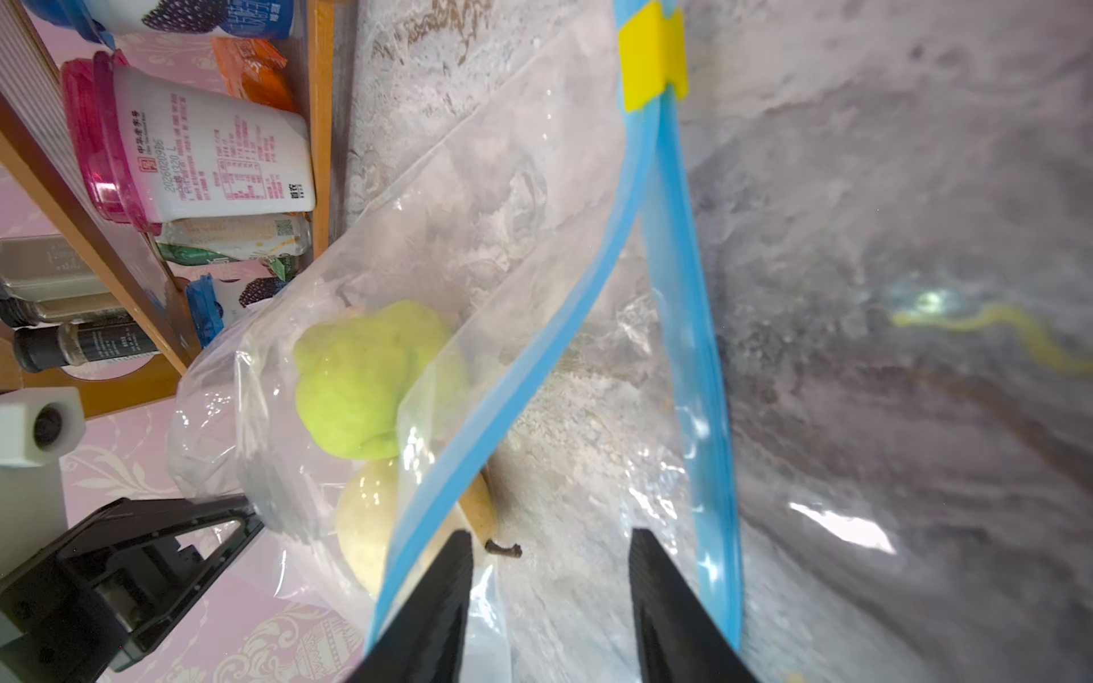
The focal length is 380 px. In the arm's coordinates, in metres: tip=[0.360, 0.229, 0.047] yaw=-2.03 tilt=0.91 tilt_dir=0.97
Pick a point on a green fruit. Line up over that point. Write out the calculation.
Green fruit: pixel (362, 359)
Spot straight below the gripper: (644, 487)
Error right in the image ≈ -0.106 m
Error up in the image ≈ 0.017 m
Image right, in the arm's axes = (cos(yaw), sin(yaw)) = (cos(-2.03), sin(-2.03)) = (-0.443, -0.896)
Image up, in the arm's axes = (-sin(yaw), cos(yaw)) = (0.896, -0.443)
Move = error right * image right + error up * image up = -0.106 * (-0.443, -0.896) + 0.017 * (0.896, -0.443) = (0.062, 0.087) m
Target = tip + move = (0.360, 0.229) + (0.062, 0.087) = (0.422, 0.316) m
Distance to move = sqrt(0.062^2 + 0.087^2) = 0.107 m
Lined up before the move (within 0.02 m)? 0.107 >= 0.02, so no
